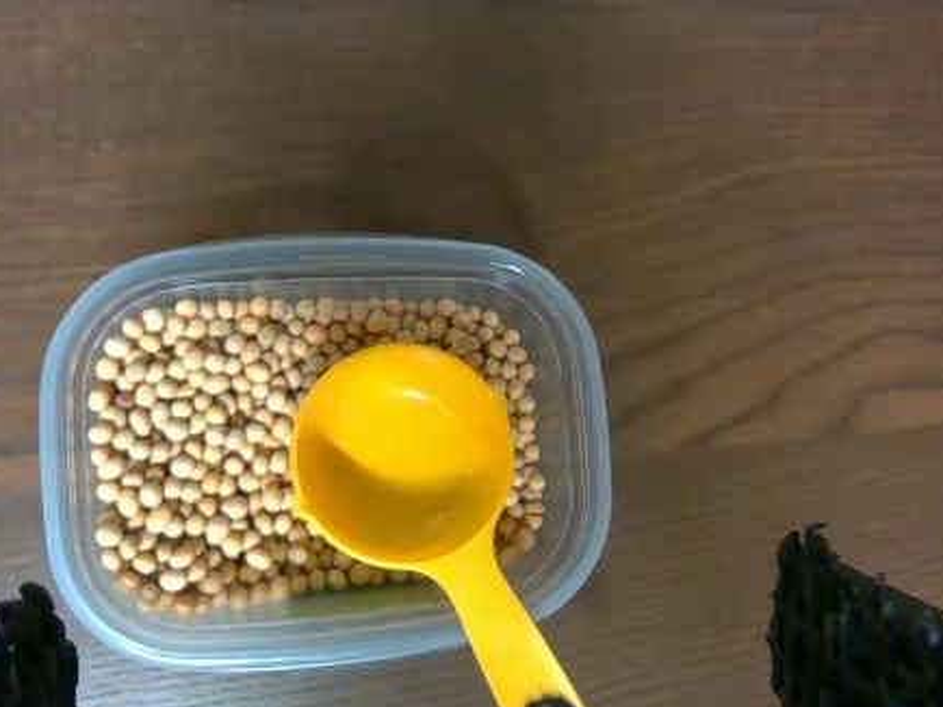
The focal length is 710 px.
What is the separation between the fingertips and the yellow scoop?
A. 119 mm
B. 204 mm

A

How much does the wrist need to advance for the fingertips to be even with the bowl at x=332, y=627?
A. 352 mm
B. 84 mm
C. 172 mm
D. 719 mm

B

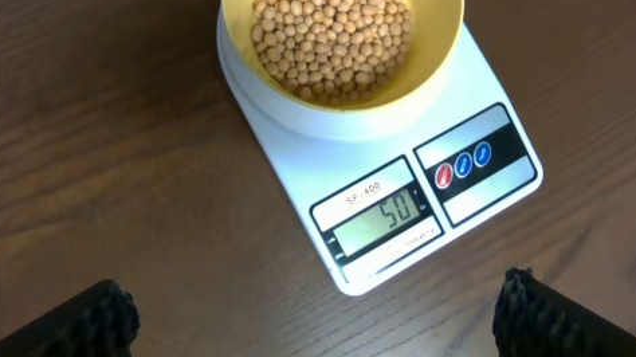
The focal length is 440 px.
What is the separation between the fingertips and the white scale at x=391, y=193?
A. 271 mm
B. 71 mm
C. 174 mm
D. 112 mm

C

